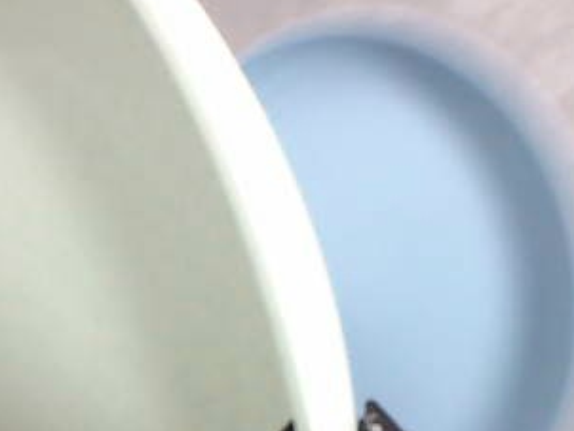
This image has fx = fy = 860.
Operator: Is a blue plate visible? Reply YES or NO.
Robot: YES.
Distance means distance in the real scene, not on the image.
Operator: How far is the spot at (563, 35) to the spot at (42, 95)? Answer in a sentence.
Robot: The spot at (563, 35) and the spot at (42, 95) are 22.3 in apart.
